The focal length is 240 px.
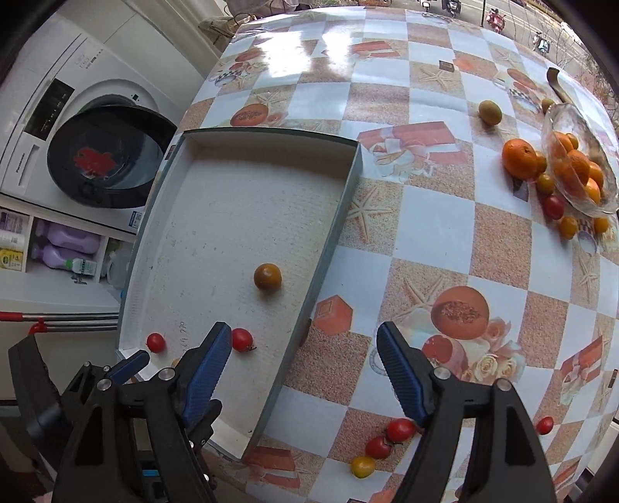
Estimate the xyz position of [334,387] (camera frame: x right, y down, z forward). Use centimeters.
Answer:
(2.5, 10.1, 17.6)

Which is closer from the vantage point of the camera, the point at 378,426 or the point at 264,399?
the point at 378,426

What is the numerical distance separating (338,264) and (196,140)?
0.225 m

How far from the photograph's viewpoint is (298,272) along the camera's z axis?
19.4 centimetres

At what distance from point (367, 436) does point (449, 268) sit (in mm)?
156

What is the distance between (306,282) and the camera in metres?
0.191

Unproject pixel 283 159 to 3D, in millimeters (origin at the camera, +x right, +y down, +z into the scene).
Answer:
(-20, -100, 214)

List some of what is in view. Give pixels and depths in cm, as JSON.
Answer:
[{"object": "brown fruit", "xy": [267, 277], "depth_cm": 18.1}]

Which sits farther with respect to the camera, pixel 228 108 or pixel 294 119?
pixel 228 108

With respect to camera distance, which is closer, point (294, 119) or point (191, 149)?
point (294, 119)

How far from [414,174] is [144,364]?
0.307 metres

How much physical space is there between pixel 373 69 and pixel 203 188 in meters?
0.248

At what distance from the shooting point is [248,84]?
0.838 ft

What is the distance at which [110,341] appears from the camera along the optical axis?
1.604ft

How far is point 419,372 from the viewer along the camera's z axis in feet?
0.239

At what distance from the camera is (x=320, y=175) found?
0.201 m

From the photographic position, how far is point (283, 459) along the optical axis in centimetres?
17.5

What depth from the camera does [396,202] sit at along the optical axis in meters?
0.181
